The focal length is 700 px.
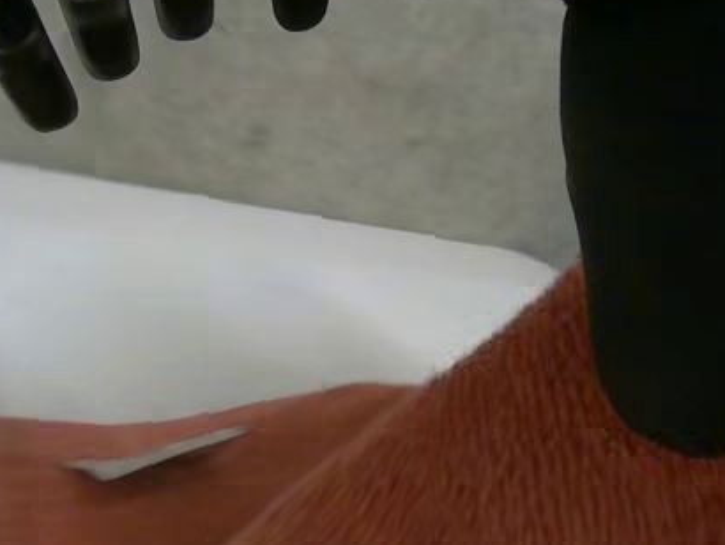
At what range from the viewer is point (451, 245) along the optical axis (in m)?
0.906

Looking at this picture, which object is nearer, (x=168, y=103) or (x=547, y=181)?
(x=168, y=103)

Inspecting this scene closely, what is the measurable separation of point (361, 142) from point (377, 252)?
0.417ft

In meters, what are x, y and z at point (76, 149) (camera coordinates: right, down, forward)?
(-0.264, -0.114, 0.630)

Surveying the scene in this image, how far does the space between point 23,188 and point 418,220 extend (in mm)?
472

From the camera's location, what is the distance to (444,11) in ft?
2.567

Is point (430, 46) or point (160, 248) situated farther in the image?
point (430, 46)

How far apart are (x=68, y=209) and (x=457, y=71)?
474 millimetres

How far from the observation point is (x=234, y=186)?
0.731m

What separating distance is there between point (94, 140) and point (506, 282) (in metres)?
0.493

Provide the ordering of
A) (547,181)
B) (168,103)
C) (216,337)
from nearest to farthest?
(216,337) < (168,103) < (547,181)

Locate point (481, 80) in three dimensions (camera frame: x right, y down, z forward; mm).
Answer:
(142, -230, 847)

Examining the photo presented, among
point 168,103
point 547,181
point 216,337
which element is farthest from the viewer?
point 547,181

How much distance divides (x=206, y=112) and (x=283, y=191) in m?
0.127

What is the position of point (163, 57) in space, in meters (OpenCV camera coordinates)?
(-0.186, -0.200, 0.641)

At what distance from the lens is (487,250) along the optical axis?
0.944 meters

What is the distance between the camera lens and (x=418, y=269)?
780 mm

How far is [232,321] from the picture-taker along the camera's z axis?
53.1 centimetres

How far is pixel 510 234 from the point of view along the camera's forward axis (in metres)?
0.980

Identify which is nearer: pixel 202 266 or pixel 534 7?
pixel 202 266

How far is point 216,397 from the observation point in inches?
17.46

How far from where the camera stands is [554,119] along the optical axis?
3.069 feet

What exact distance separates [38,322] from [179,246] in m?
0.185
